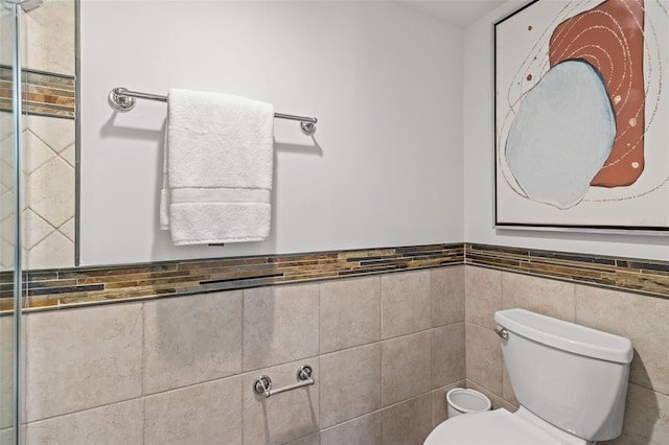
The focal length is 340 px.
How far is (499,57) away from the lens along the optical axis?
155cm

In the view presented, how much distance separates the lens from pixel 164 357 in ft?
3.50

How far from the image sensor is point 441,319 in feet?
5.38

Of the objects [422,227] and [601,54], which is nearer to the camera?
[601,54]

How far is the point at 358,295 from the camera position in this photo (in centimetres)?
141

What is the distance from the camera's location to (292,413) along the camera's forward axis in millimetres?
1275

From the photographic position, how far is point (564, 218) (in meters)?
1.30

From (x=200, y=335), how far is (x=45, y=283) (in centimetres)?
45

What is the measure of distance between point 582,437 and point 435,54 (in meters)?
1.63

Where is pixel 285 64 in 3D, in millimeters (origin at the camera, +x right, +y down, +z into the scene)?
(-181, -590, 1264)

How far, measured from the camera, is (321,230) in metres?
1.34

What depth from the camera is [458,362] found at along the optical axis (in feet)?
5.57

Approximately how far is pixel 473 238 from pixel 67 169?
1638mm

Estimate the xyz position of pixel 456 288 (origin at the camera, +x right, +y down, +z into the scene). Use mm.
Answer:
(609, 332, 1695)

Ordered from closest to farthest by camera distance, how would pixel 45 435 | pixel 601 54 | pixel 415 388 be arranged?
pixel 45 435 < pixel 601 54 < pixel 415 388

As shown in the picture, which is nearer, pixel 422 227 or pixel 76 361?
pixel 76 361

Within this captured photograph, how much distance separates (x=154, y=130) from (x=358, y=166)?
29.9 inches

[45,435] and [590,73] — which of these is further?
[590,73]

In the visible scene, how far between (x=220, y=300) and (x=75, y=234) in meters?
0.46

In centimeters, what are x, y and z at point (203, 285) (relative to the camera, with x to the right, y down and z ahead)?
(-44, 21, 113)

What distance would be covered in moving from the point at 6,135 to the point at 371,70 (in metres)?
1.23

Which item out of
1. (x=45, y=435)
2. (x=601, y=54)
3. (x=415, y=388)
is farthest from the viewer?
(x=415, y=388)

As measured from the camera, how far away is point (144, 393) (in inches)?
40.9
